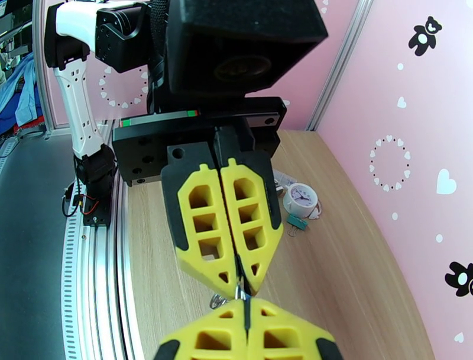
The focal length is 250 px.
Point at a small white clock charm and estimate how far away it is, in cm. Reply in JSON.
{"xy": [301, 199], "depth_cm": 65.0}
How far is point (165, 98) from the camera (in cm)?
11.9
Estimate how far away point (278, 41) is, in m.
0.06
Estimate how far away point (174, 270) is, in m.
0.47
